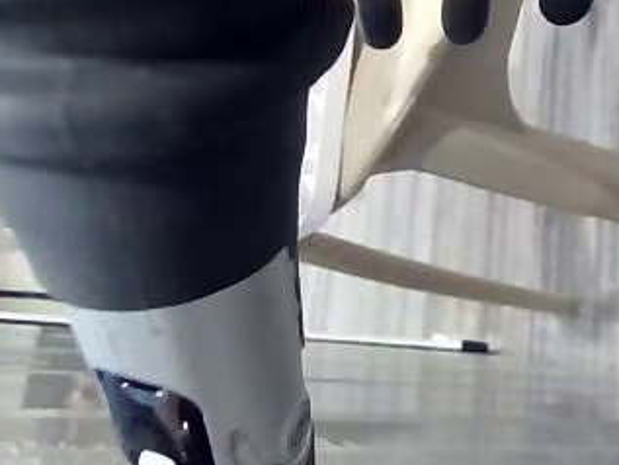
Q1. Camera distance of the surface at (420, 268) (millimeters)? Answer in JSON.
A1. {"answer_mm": 590}

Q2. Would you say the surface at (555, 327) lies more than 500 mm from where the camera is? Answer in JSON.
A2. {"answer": true}

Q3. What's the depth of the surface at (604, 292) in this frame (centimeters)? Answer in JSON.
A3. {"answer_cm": 64.7}

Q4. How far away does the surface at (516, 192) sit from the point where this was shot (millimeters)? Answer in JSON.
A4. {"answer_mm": 207}

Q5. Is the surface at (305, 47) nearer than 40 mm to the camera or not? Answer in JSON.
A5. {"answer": false}

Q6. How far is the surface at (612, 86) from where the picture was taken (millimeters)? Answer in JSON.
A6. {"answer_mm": 665}

